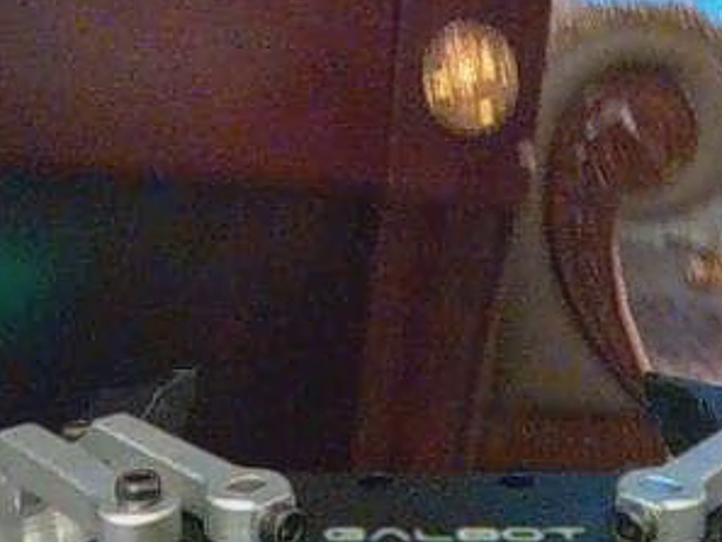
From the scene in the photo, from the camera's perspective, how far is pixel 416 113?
0.464 metres

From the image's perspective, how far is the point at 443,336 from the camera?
520 mm

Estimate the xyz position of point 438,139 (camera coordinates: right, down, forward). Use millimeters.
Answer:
(39, -65, 467)

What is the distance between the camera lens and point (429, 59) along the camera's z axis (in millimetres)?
456

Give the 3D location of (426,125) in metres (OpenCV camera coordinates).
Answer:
(0.033, -0.072, 0.465)

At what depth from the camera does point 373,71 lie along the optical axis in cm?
46.0

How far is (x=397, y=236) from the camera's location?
491 millimetres

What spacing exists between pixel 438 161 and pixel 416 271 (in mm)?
62

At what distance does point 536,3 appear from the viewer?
0.446 meters

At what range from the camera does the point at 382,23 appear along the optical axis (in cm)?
45.3

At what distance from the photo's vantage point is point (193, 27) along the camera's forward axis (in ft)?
1.492

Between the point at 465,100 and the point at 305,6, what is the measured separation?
3.56 inches

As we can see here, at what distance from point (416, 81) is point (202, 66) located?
105mm

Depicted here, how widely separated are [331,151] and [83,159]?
127mm

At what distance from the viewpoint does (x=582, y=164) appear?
104.4 cm

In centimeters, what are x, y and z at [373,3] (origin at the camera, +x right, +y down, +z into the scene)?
(0.6, -13.0, 45.0)
